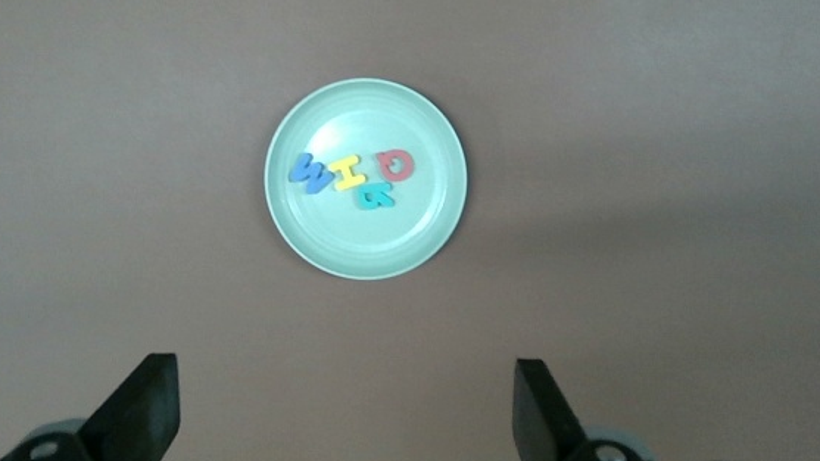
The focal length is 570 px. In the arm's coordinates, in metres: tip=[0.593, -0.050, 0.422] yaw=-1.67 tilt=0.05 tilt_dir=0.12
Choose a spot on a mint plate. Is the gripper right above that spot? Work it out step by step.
Mint plate: pixel (367, 178)
Going straight down, the gripper lands at: (378, 216)
Error right in the image ≈ -0.011 m
Error up in the image ≈ 0.038 m
Image right, in the arm's axes = (cos(yaw), sin(yaw)) = (cos(-1.67), sin(-1.67)) = (-0.099, -0.995)
Image up, in the arm's axes = (-sin(yaw), cos(yaw)) = (0.995, -0.099)
Move = error right · image right + error up · image up = -0.011 · (-0.099, -0.995) + 0.038 · (0.995, -0.099) = (0.039, 0.007) m
New position = tip + move = (0.593, -0.050) + (0.039, 0.007) = (0.632, -0.043) m
Distance to move = √(0.039² + 0.007²) = 0.040 m
Lined up (within 0.02 m)? 0.040 ≥ 0.02, so no
